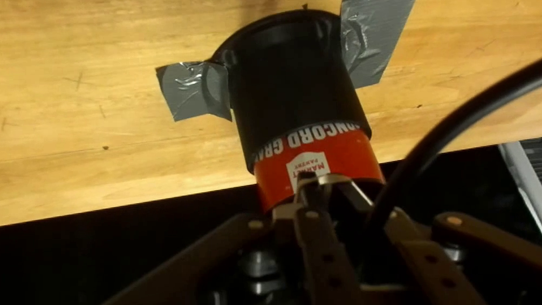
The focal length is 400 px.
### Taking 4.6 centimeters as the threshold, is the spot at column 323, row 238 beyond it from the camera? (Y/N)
Y.

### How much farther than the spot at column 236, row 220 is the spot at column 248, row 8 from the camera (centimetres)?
9.4

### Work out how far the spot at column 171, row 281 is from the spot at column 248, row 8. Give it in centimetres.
16.6

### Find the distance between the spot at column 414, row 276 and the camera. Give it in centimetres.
9.8

